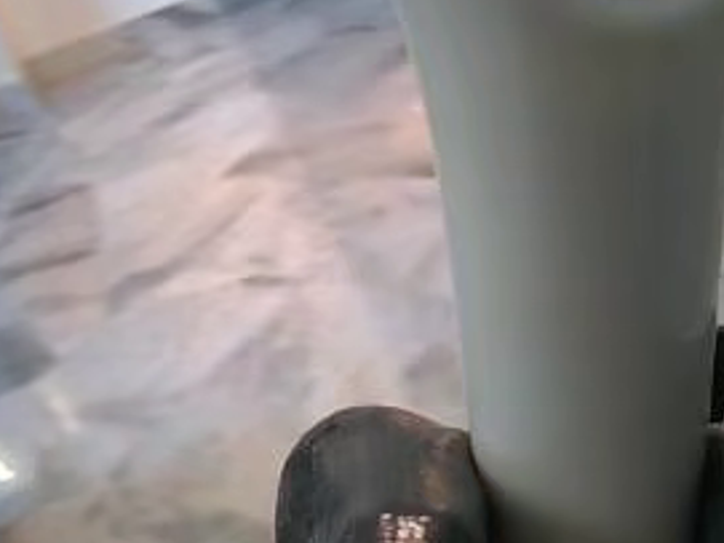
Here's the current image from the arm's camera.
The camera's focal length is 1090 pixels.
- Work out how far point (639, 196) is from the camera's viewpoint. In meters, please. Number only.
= 0.071
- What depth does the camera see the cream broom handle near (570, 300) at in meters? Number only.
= 0.076
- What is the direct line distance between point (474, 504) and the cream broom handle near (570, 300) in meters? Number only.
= 0.019
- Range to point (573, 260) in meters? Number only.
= 0.074
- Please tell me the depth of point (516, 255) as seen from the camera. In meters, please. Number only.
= 0.075
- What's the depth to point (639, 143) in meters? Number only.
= 0.069
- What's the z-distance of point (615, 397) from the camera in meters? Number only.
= 0.080
